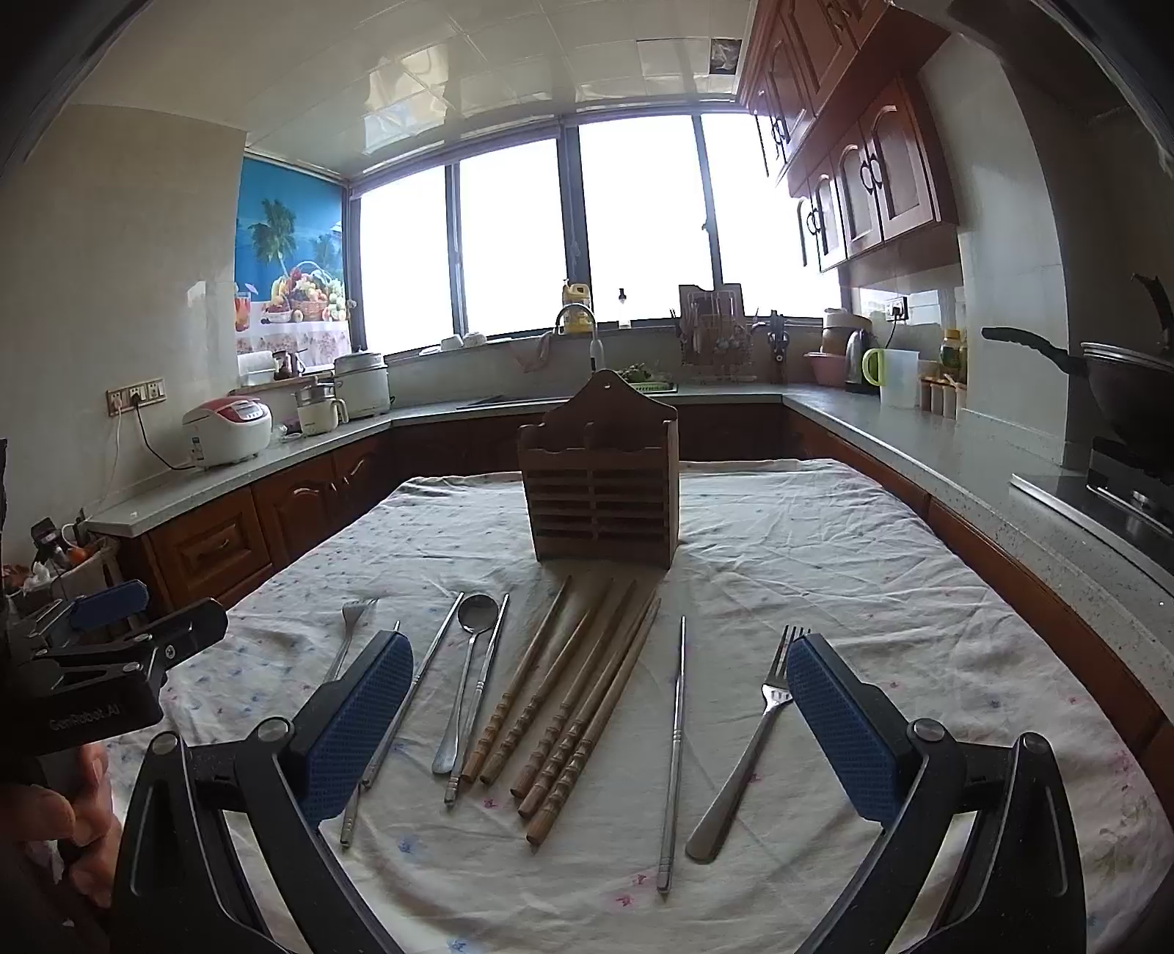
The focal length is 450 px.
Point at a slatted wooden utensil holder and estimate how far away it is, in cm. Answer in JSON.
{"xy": [601, 461], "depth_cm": 41.7}
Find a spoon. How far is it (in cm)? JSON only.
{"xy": [478, 610], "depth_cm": 36.3}
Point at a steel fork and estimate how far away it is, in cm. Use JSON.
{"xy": [706, 839], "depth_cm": 16.2}
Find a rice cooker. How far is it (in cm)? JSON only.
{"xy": [226, 428], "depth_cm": 102.6}
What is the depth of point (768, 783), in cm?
18.7
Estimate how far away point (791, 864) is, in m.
0.14
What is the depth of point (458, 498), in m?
0.70
